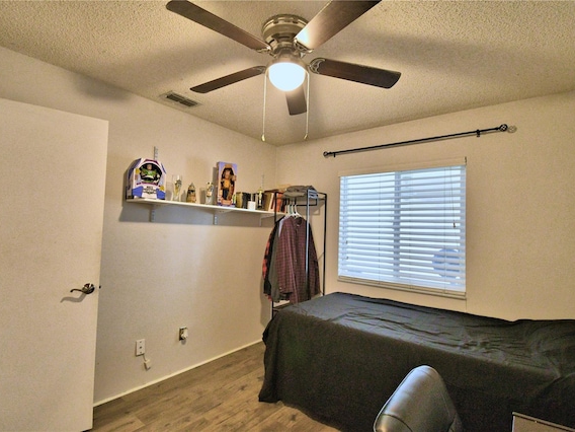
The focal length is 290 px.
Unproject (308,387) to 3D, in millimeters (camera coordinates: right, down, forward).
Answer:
(154, 1252, 2122)

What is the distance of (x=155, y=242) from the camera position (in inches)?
102

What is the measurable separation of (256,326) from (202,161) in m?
2.01

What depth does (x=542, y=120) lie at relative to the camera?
2178 millimetres

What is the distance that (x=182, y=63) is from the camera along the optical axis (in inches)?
77.2

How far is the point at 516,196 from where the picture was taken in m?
2.26

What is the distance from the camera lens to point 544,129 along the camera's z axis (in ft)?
7.11

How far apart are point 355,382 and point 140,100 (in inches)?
108

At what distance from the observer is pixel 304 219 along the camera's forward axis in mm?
3330

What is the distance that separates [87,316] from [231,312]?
1.51m

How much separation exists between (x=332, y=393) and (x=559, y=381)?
1.25 metres

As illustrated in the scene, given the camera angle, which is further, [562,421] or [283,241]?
[283,241]

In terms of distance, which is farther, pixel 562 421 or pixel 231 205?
pixel 231 205

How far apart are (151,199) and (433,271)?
2.48 metres

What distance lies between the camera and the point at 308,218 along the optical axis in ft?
11.1

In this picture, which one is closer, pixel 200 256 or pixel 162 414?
pixel 162 414

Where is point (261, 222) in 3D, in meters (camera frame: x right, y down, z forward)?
(-0.31, 0.08, 3.59)

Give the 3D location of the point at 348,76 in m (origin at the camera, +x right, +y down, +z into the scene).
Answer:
(0.33, -0.75, 1.55)

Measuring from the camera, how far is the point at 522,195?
2.23 metres

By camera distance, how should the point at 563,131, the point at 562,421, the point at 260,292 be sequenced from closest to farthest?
1. the point at 562,421
2. the point at 563,131
3. the point at 260,292

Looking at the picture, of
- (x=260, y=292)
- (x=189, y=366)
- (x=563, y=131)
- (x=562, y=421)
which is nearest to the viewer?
(x=562, y=421)

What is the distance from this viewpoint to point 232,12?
148 centimetres

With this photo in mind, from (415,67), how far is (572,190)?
1.46m
